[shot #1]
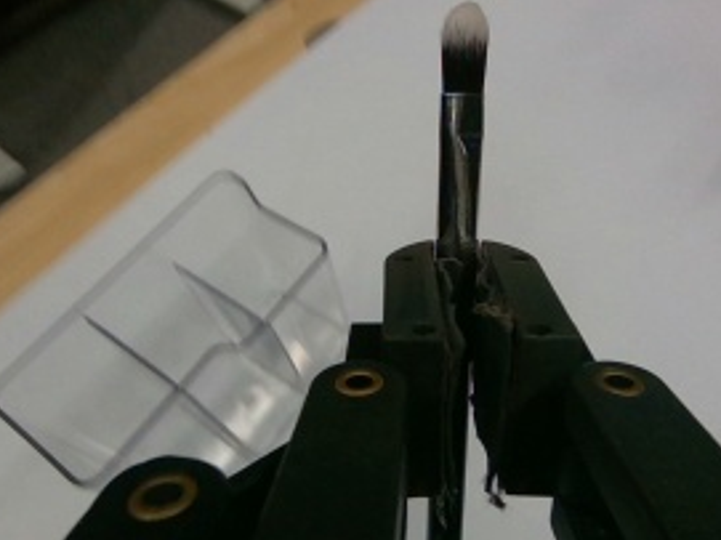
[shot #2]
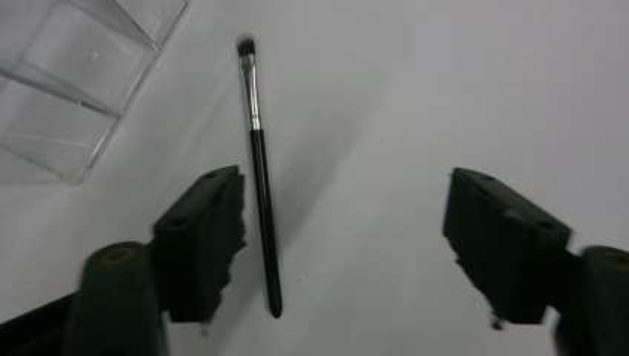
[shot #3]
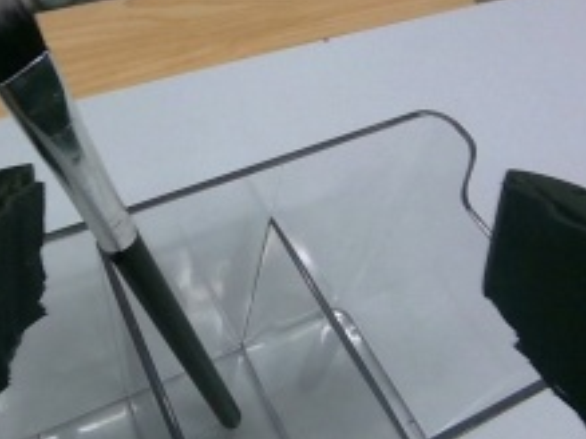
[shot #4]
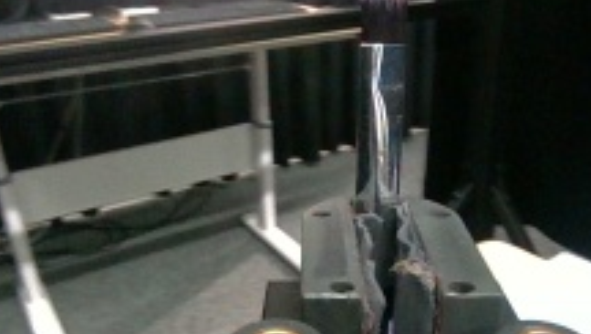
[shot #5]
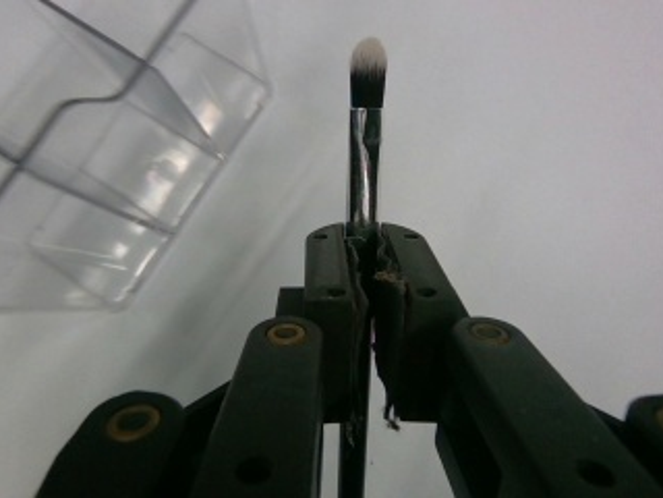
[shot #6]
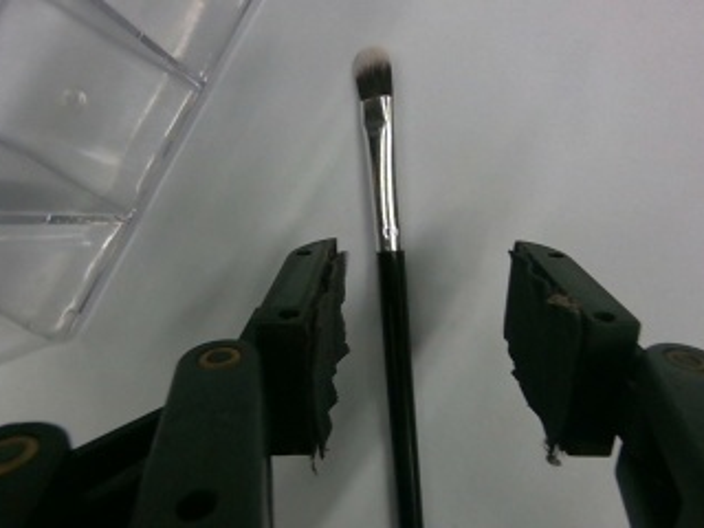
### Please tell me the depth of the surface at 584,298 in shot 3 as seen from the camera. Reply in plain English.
From the lens, the surface at 584,298 in shot 3 is about 8.5 centimeters away.

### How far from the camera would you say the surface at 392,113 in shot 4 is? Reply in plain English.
The distance from the camera to the surface at 392,113 in shot 4 comes out to 10.0 centimeters.

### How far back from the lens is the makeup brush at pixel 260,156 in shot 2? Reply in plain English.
The z-distance from the camera to the makeup brush at pixel 260,156 in shot 2 is 17.4 centimeters.

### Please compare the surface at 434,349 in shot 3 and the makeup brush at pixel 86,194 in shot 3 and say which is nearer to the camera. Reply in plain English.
Of the two, the surface at 434,349 in shot 3 and the makeup brush at pixel 86,194 in shot 3, the one nearest the camera is the makeup brush at pixel 86,194 in shot 3.

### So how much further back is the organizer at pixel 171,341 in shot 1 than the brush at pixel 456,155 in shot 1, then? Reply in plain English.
The extra depth of the organizer at pixel 171,341 in shot 1 over the brush at pixel 456,155 in shot 1 is 18.7 centimeters.

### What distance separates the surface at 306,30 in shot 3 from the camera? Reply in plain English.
From where the picture was taken, the surface at 306,30 in shot 3 is about 34.2 centimeters away.

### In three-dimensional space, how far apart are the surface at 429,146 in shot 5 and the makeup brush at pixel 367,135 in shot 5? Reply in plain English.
The real-world distance between the surface at 429,146 in shot 5 and the makeup brush at pixel 367,135 in shot 5 is approximately 11.2 centimeters.

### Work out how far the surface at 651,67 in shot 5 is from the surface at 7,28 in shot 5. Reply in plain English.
From the surface at 651,67 in shot 5 to the surface at 7,28 in shot 5 it is 30.6 centimeters.

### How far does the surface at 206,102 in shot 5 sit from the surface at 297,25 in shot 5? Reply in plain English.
The surface at 206,102 in shot 5 lies at a distance from the surface at 297,25 in shot 5 of about 5.7 centimeters.

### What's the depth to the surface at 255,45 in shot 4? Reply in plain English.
The estimated depth of the surface at 255,45 in shot 4 from the camera is 120.9 centimeters.

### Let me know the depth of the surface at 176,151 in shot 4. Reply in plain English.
Measured from the camera, the surface at 176,151 in shot 4 is 172.9 centimeters away.

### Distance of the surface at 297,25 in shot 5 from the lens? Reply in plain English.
The camera sees the surface at 297,25 in shot 5 at a depth of 21.3 centimeters.

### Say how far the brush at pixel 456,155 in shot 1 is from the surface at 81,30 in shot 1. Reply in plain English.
As the crow flies, the brush at pixel 456,155 in shot 1 to the surface at 81,30 in shot 1 is 182.9 centimeters.

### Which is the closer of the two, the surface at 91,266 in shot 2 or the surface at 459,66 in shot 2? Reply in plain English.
Between the surface at 459,66 in shot 2 and the surface at 91,266 in shot 2, the nearer to the camera turns out to be the surface at 91,266 in shot 2.

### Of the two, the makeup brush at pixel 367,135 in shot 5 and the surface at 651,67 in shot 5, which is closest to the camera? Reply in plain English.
Looking at the makeup brush at pixel 367,135 in shot 5 and the surface at 651,67 in shot 5, the camera sits closer to the makeup brush at pixel 367,135 in shot 5.

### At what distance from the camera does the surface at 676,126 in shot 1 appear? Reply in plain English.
Along the camera's viewing axis, the surface at 676,126 in shot 1 is 37.4 centimeters out.

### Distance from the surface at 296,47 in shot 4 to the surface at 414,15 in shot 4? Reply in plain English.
In the real scene, the surface at 414,15 in shot 4 and the surface at 296,47 in shot 4 are separated by 103.2 centimeters, point to point.

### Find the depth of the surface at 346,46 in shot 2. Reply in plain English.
Along the camera's viewing axis, the surface at 346,46 in shot 2 is 18.2 centimeters out.

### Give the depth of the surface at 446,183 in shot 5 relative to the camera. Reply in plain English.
From where the picture was taken, the surface at 446,183 in shot 5 is about 20.2 centimeters away.

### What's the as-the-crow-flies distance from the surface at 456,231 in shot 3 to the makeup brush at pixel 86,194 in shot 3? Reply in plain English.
The surface at 456,231 in shot 3 and the makeup brush at pixel 86,194 in shot 3 sit about 9.4 centimeters from each other.

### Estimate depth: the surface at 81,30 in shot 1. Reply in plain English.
The surface at 81,30 in shot 1 sits 162.7 centimeters from the camera.

